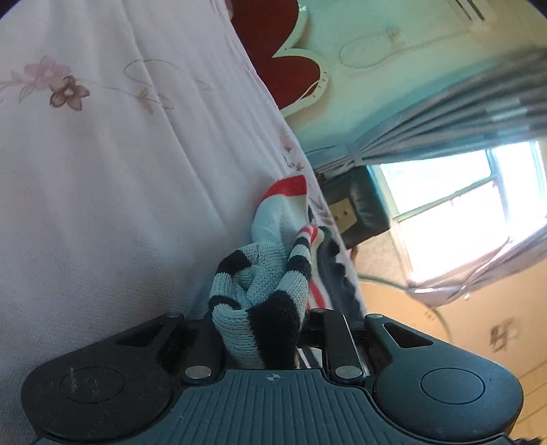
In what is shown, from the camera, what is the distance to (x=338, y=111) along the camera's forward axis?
54.45 inches

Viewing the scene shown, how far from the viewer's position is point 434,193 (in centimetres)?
144.0

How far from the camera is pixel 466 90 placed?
103.3 cm

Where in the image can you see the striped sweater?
[260,308]

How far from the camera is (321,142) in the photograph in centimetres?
148.1

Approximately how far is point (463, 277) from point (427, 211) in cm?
59.1

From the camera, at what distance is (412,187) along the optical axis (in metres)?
1.478

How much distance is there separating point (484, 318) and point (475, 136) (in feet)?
4.714

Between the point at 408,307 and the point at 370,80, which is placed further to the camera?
the point at 408,307

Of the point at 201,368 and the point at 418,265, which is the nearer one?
the point at 201,368

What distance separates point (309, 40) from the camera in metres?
1.231

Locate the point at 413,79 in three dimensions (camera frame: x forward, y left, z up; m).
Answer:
(1.181, -0.860, 0.972)

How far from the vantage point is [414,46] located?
1.083 meters

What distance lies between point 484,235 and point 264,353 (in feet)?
6.655

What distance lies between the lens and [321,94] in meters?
1.329

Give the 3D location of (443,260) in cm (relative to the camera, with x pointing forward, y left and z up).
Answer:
(156.5, -123.2, -15.7)

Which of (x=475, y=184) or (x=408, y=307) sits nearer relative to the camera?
(x=475, y=184)

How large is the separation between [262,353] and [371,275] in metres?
1.810
